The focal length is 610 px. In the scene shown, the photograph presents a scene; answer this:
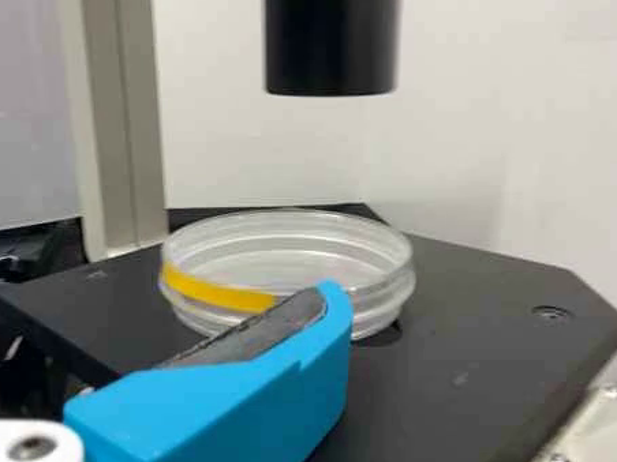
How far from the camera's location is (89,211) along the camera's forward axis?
301 mm

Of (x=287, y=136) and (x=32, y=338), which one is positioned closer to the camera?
(x=32, y=338)

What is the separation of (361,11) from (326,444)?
0.125 meters

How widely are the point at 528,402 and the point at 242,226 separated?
136mm

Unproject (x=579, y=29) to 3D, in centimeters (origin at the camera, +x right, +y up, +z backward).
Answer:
(20.6, 15.4, -48.9)

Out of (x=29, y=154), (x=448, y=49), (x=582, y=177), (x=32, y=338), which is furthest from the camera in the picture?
(x=448, y=49)

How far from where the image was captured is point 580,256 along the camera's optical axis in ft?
1.651

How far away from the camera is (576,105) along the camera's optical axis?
1.632ft

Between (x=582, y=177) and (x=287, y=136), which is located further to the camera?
(x=287, y=136)

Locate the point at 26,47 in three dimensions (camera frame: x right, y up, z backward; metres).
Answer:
(-0.162, 0.106, -0.343)

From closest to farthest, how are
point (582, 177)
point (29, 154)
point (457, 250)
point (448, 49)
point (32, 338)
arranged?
point (32, 338) < point (457, 250) < point (29, 154) < point (582, 177) < point (448, 49)

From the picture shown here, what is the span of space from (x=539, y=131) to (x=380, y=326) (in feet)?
1.333

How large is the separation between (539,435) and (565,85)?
41.4 centimetres

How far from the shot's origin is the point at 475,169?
647 millimetres

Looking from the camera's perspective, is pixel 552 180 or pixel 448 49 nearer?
pixel 552 180

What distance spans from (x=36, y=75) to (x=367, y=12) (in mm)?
239

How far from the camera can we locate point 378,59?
0.647 ft

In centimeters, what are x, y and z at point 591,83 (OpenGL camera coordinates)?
(21.1, 11.0, -48.1)

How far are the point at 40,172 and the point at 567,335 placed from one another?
305 millimetres

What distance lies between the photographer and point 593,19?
1.560ft

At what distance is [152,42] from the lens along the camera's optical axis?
29.9cm

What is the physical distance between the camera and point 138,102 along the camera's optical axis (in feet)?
0.985

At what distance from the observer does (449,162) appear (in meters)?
0.698
